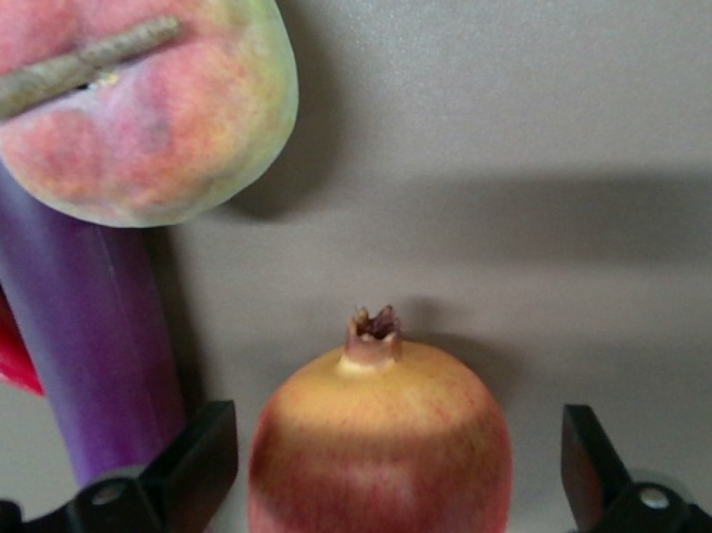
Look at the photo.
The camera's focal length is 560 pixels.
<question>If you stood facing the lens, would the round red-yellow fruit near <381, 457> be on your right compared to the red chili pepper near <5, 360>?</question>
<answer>no</answer>
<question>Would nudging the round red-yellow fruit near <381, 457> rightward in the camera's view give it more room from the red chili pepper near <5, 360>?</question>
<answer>yes</answer>
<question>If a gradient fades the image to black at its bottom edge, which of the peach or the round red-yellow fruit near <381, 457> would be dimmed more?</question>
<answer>the round red-yellow fruit</answer>
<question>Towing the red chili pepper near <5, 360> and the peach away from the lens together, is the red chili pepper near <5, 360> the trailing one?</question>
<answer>no</answer>
